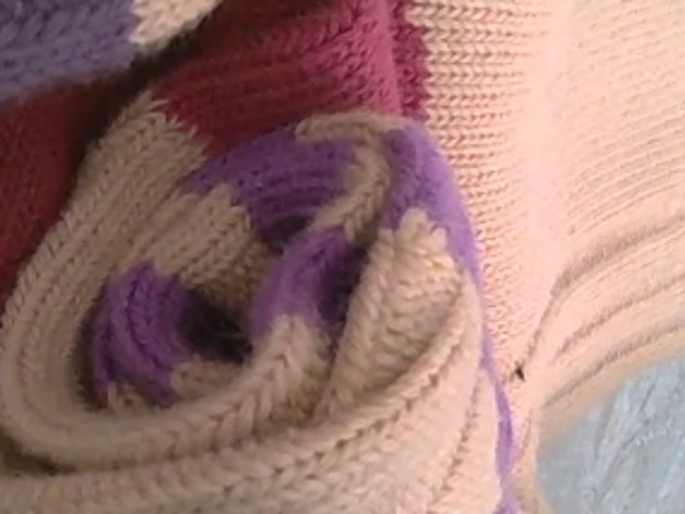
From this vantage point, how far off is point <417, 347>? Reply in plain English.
Roughly 7 centimeters.
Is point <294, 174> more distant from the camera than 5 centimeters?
yes
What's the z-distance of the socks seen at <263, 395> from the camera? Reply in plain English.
Roughly 6 centimeters.
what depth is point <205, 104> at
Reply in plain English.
Looks like 7 centimeters.
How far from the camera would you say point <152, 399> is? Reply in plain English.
Close to 7 centimeters.
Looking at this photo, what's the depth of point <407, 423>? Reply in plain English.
It's roughly 6 centimeters from the lens.
